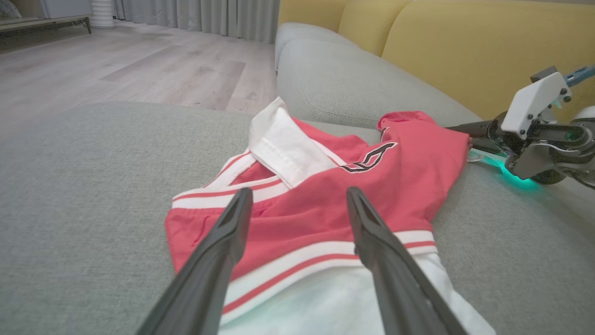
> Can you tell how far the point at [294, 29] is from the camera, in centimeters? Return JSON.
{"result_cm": 181.1}
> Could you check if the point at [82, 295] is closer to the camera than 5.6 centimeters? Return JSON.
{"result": false}
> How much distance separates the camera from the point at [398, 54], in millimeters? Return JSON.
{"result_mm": 1274}
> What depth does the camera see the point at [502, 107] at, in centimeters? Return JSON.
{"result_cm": 66.0}
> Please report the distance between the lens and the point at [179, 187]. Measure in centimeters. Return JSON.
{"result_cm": 18.7}
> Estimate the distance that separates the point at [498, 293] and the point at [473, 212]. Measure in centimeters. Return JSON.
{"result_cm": 8.1}
